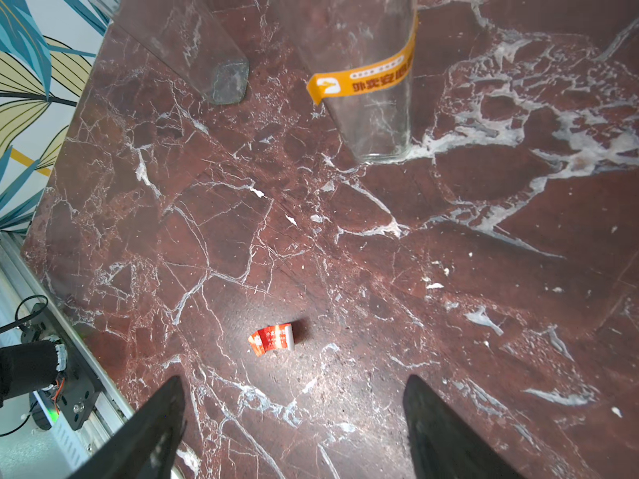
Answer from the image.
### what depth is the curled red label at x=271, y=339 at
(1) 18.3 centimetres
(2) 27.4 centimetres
(2) 27.4 centimetres

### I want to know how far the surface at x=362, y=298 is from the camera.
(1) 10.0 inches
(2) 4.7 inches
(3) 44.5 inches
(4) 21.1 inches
(1) 10.0 inches

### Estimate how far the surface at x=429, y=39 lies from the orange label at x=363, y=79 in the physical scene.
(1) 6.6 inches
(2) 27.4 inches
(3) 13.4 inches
(1) 6.6 inches

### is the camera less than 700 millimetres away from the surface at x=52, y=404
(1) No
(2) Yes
(2) Yes

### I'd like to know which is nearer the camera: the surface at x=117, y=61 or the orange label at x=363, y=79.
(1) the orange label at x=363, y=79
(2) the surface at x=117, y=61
(1) the orange label at x=363, y=79

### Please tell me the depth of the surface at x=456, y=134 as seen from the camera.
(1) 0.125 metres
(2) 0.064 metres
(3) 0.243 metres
(3) 0.243 metres

